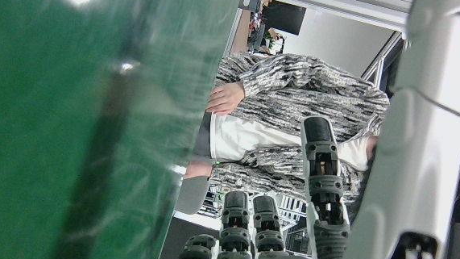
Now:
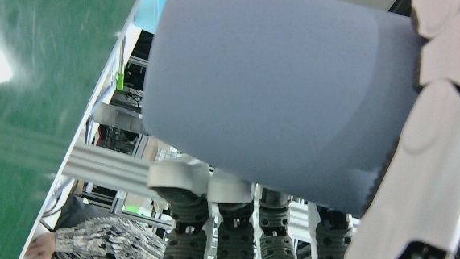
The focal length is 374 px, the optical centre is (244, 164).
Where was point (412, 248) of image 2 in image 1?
on the gripper
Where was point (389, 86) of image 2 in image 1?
out of view
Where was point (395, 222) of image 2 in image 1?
moved
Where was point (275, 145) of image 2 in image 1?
out of view
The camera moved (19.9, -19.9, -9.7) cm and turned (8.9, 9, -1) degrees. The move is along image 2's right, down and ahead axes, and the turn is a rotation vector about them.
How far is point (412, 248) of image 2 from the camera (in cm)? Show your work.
In image 1: it moves with the camera, so can't triangulate
Depth ≈ 7.1 cm
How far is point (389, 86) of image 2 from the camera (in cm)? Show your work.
In image 1: out of view, so can't triangulate
Depth ≈ 10.1 cm
